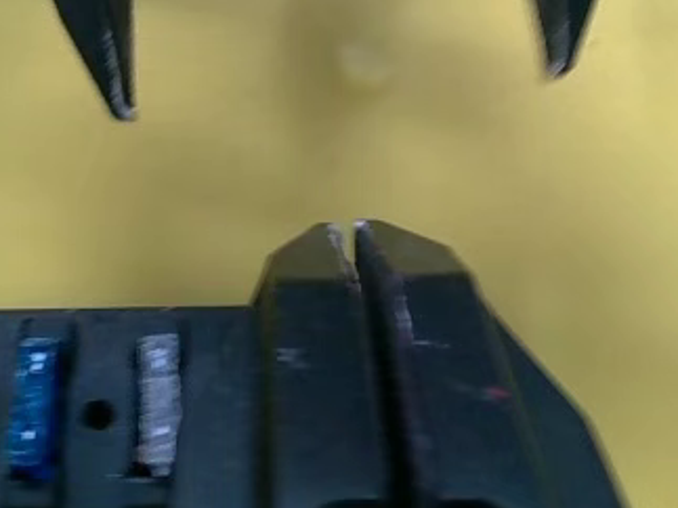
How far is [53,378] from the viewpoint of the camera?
0.116 m

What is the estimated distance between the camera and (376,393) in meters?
0.066

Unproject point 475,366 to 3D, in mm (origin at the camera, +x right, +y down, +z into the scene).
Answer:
(11, 9, 69)

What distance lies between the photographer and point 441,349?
7.0cm

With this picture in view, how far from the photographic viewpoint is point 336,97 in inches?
7.02

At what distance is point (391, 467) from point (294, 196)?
0.346ft

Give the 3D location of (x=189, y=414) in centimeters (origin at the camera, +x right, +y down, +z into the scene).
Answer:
(-1.2, 1.3, 6.6)

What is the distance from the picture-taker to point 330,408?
0.064 meters

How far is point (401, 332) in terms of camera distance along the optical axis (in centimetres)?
7.2

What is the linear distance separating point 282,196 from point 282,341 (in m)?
0.099

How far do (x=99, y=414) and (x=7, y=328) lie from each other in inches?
0.81

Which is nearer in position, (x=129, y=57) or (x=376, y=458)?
(x=376, y=458)

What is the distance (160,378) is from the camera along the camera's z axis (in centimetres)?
11.8

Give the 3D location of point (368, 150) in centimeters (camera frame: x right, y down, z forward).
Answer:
(0.6, -2.2, 17.3)

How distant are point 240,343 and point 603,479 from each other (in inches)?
1.24

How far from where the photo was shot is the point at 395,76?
182 millimetres

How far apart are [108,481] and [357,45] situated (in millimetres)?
113

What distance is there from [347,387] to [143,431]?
0.191 ft

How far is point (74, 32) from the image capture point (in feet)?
0.397
